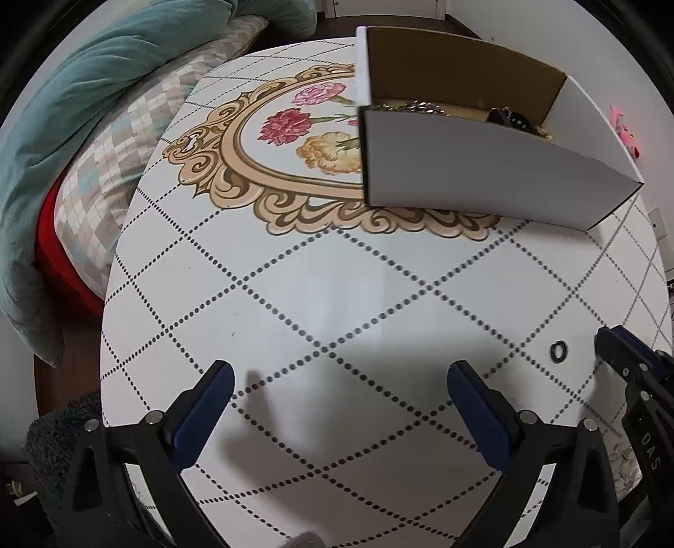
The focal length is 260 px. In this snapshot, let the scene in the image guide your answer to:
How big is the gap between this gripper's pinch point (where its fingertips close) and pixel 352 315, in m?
0.02

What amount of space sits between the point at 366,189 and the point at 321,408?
0.12 m

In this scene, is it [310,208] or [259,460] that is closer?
[259,460]

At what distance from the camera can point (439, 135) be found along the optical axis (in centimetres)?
8.6

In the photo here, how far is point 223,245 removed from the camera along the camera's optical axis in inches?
5.92

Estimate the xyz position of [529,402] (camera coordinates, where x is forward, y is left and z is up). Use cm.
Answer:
(10.6, -10.7, -6.5)

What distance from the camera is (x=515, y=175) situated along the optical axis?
98mm

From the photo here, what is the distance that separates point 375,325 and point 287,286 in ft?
0.17

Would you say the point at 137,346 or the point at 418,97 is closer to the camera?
the point at 137,346

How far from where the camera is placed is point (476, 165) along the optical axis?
9.8cm

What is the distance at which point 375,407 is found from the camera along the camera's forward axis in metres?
0.12

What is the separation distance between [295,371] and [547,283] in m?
0.16

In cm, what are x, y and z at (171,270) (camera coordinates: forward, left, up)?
(15.1, 11.6, 1.1)

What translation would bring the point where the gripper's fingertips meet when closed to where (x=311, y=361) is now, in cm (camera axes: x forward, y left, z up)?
(-0.4, 1.4, -0.4)

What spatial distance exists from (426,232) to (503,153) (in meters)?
0.06

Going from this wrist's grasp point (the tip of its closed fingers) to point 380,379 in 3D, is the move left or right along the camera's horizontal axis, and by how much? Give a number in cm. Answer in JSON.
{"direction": "right", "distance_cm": 2.0}

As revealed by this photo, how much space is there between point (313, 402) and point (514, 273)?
0.437ft

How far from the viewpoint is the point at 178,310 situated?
0.467 ft

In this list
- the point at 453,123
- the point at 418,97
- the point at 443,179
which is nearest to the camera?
the point at 453,123

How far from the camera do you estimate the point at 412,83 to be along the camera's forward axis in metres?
0.15

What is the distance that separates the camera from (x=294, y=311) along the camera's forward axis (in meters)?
0.13

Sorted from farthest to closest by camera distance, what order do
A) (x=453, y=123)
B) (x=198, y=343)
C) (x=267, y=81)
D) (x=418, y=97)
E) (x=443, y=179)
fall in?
(x=267, y=81), (x=418, y=97), (x=198, y=343), (x=443, y=179), (x=453, y=123)

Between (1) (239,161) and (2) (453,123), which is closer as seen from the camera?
(2) (453,123)

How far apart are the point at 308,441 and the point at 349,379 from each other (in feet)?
0.13

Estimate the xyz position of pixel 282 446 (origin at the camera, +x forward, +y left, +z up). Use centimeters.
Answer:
(11.6, 3.0, -8.5)

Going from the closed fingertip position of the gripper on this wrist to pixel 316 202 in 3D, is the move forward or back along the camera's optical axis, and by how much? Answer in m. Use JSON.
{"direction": "forward", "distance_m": 0.020}

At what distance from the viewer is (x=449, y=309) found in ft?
0.41
